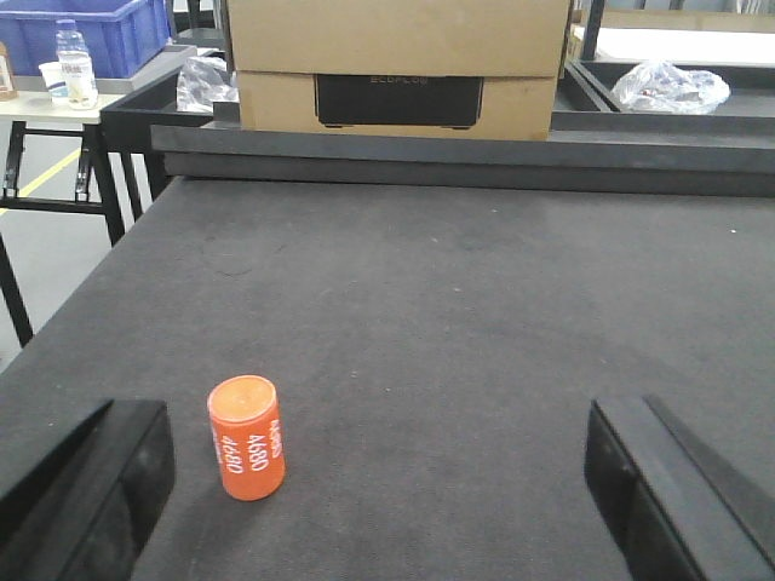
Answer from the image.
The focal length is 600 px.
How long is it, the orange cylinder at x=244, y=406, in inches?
3.4 inches
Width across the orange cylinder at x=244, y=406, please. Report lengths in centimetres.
4.4 centimetres
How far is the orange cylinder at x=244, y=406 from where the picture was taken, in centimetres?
40.1 centimetres
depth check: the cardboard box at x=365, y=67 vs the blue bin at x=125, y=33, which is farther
The blue bin
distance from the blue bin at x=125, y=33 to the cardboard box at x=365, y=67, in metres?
0.853 metres
